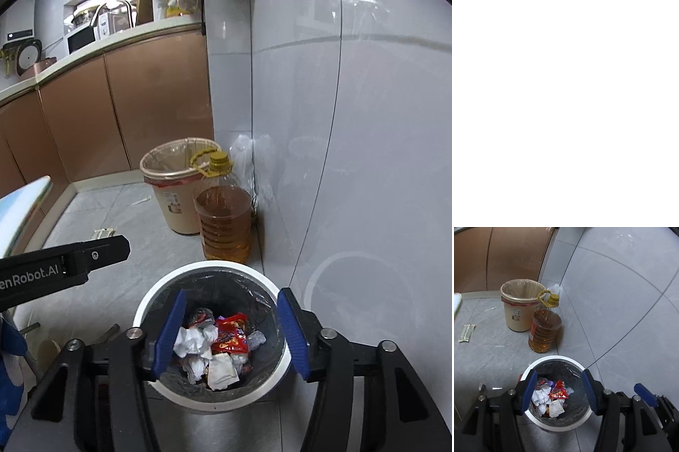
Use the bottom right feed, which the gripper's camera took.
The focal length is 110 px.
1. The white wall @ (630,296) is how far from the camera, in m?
Around 0.228 m.
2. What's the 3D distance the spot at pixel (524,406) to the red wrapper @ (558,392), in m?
Somewhere around 0.340 m.
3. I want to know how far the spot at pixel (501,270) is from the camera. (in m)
Depth: 0.582 m.
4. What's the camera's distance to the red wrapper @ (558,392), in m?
Looks like 0.372 m.
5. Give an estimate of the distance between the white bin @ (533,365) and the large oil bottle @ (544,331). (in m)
Best guess: 0.226 m.
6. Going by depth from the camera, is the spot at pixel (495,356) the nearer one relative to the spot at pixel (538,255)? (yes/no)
Yes.
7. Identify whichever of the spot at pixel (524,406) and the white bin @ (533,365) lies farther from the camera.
I'd go with the white bin @ (533,365).
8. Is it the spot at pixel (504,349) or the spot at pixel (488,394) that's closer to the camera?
the spot at pixel (488,394)
